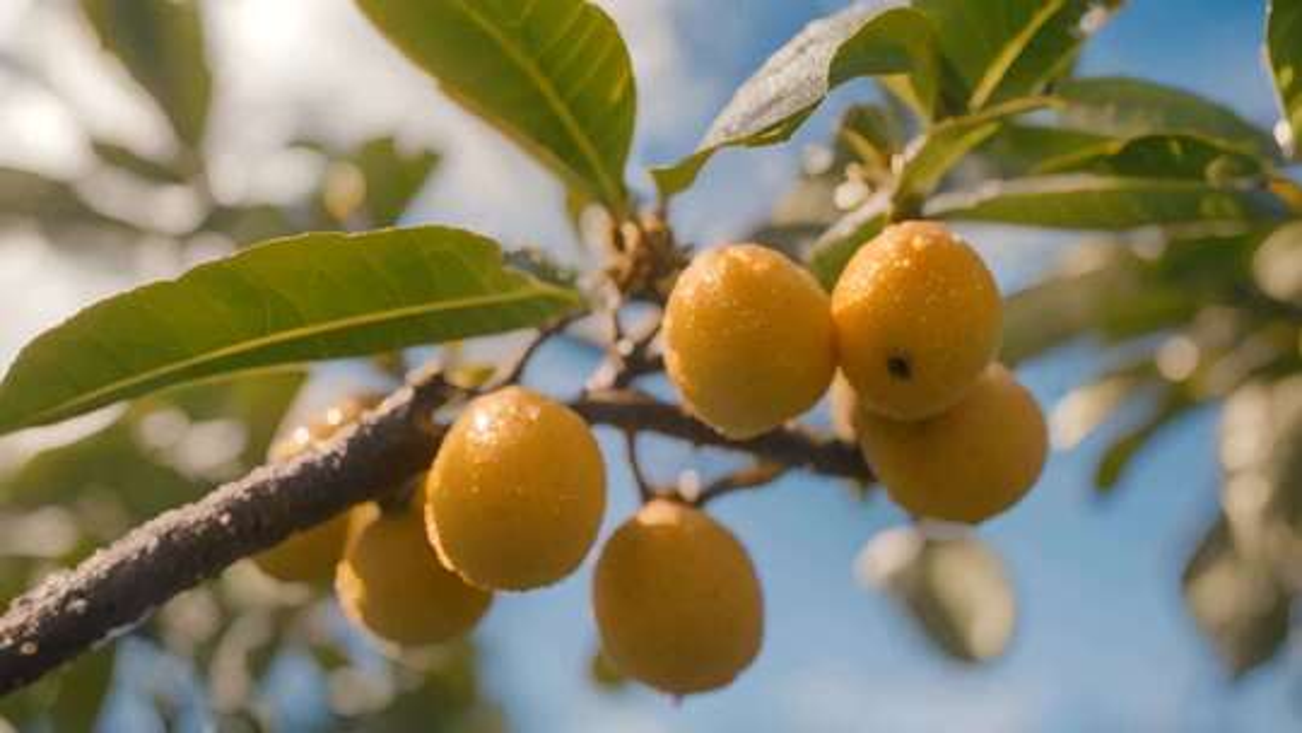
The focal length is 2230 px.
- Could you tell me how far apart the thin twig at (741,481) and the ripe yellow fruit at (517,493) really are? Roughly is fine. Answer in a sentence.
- A straight line from the thin twig at (741,481) to the ripe yellow fruit at (517,493) would be 101mm long.
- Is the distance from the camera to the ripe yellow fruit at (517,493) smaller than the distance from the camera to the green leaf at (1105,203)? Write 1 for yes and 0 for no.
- 1
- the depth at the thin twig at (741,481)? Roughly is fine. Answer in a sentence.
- The estimated depth of the thin twig at (741,481) from the camera is 536mm.
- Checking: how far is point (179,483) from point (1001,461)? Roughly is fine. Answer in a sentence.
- The estimated distance from point (1001,461) to point (179,483) is 282mm.
